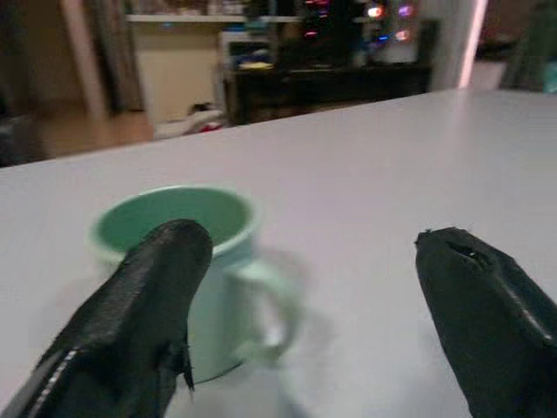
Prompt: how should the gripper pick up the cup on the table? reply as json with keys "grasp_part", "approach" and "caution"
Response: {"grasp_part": "the handle or the rim wall", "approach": "line up the open fingers on either side of the part, then close gently", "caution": "keep it upright and don't squeeze too hard in case it's breakable or has something in it"}

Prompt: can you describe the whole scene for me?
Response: two black-wrapped gripper fingers reach in from the bottom of the view over a wide, pale table, with a light green mug by the left one. the background is a blurry indoor room with some dark furniture and small colored lights. the rest of the tabletop looks mostly empty.

Prompt: Tell me the distance between the mug at (221, 305) and pixel (150, 240).
Response: about 0.082 m

Prompt: distance between pixel (168, 239) and pixel (499, 316)?
Response: about 0.071 m

Prompt: Need depth of the mug at (221, 305) from the camera.
Response: about 0.157 m

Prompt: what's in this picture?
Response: a light green mug sits on a pale tabletop between or near two dark gripper fingers, with a blurry room behind it.

